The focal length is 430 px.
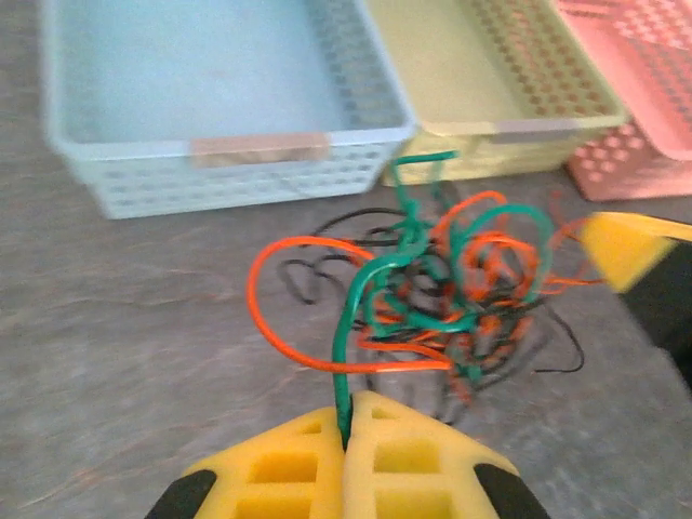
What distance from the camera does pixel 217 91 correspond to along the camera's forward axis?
0.35m

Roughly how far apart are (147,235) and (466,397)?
0.801 feet

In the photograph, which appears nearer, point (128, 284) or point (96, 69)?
point (128, 284)

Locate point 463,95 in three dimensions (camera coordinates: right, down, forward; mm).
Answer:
(126, -169, 433)

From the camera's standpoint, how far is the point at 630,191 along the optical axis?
408 mm

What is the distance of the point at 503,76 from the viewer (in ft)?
1.51

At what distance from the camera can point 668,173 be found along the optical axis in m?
0.38

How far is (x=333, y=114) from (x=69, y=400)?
0.942 ft

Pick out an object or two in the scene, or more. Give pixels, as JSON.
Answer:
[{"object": "green cable", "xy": [342, 337]}, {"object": "knot", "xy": [454, 293]}]

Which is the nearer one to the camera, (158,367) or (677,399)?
(158,367)

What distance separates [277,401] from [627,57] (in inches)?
24.08

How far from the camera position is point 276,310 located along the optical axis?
0.939 feet

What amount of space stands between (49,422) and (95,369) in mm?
33

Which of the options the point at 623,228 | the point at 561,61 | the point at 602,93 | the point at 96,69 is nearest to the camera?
the point at 623,228

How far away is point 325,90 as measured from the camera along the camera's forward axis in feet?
1.26

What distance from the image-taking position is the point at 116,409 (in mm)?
237

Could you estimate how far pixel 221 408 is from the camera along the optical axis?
0.822 feet

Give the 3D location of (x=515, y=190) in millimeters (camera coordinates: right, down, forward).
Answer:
(163, -65, 396)
